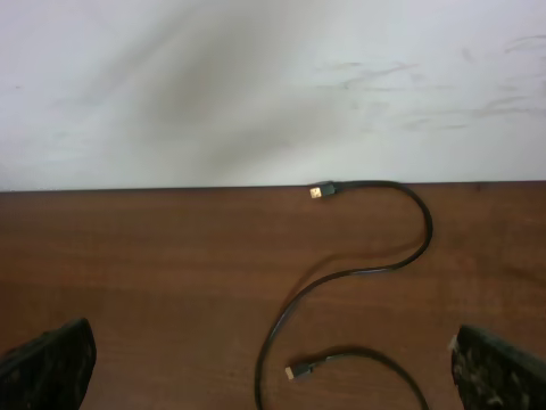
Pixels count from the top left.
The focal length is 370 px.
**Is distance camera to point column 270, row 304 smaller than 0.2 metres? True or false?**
false

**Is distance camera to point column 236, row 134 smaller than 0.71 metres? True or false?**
true

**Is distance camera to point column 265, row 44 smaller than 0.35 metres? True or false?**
true

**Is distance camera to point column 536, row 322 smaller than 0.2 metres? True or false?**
false

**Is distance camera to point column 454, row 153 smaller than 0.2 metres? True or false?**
false

